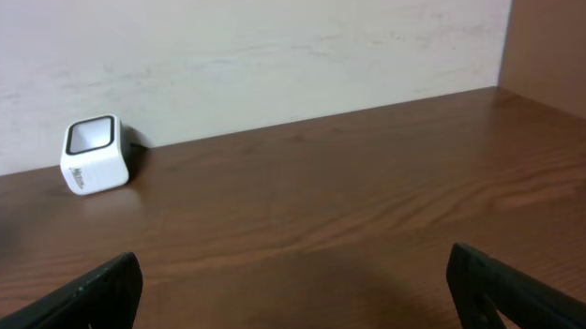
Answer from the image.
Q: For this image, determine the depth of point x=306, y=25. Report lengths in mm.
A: 515 millimeters.
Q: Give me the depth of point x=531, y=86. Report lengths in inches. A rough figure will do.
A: I'd say 22 inches.
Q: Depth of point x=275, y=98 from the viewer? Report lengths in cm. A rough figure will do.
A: The camera is 57 centimeters from point x=275, y=98.
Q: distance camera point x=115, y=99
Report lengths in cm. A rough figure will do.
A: Around 53 centimeters.
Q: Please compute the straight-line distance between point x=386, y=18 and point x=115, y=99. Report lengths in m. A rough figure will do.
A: Close to 0.50 meters.
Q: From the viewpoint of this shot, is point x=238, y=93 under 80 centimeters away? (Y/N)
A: Y.
